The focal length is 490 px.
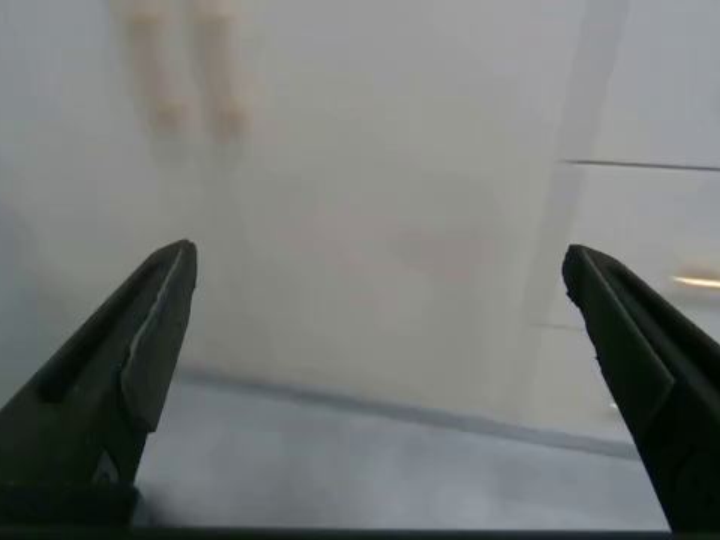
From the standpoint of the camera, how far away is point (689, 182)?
50.9 cm

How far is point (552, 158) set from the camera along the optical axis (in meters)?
0.517

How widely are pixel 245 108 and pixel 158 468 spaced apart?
64.5 centimetres

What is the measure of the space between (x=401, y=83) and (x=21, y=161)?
50.1 centimetres

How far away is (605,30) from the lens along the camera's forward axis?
17.12 inches

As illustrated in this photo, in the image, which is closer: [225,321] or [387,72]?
[387,72]

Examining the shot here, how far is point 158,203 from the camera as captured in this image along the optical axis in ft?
2.080

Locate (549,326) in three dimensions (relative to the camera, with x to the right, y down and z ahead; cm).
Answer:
(26.1, 7.7, 68.1)

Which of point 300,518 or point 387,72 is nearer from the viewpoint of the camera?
point 387,72

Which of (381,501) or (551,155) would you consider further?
(381,501)

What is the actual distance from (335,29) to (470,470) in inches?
27.06

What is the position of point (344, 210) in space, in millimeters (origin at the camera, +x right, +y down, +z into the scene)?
(-19, -74, 608)

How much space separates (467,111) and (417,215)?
5.54 inches

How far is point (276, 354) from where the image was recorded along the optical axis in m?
0.835

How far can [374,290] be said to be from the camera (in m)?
0.688

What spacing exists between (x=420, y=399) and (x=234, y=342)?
333 mm

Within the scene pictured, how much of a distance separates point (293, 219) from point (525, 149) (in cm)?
29.0

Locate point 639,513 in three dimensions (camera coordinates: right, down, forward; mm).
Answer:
(424, 370, 751)

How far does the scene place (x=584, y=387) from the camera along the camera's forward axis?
0.756 m

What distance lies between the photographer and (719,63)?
438 millimetres

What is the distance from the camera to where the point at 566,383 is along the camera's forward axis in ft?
2.478
